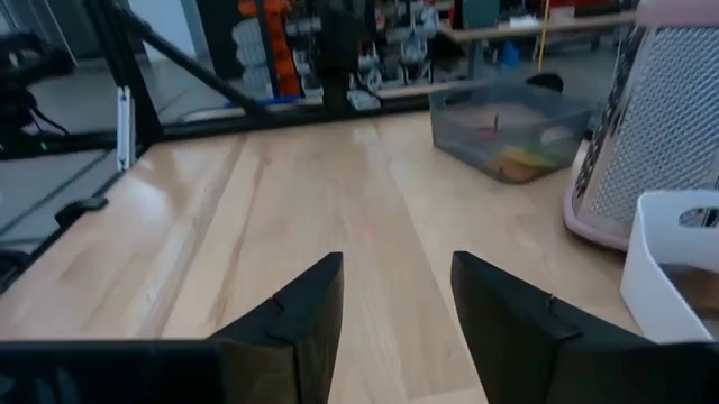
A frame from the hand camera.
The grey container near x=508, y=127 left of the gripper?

No.

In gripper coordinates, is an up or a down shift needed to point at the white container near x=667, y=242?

down

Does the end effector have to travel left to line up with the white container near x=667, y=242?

No.

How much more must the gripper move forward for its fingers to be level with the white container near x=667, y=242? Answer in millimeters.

159

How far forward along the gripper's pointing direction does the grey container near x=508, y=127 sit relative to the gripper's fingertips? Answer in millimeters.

336

